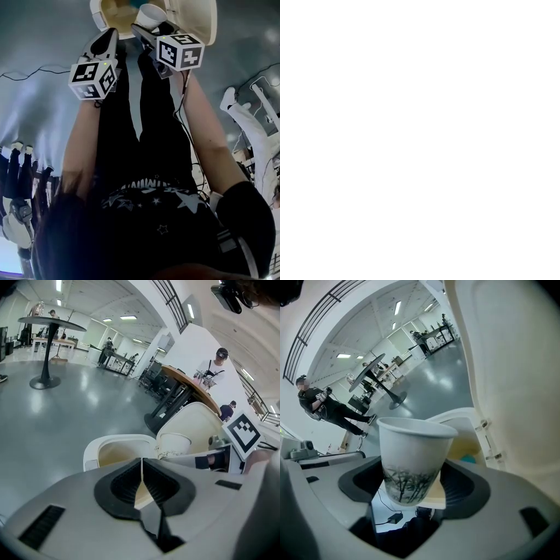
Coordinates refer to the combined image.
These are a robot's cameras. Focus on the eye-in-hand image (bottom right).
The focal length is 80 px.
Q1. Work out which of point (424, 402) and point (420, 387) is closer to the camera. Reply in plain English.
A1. Between point (424, 402) and point (420, 387), the one that comes first in depth is point (424, 402).

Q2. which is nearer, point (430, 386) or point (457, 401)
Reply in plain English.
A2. In the comparison between point (430, 386) and point (457, 401), the closer to the camera is point (457, 401).

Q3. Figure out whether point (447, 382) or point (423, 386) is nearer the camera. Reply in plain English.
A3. In this photo, of point (423, 386) and point (447, 382), the one closer to the camera is point (447, 382).

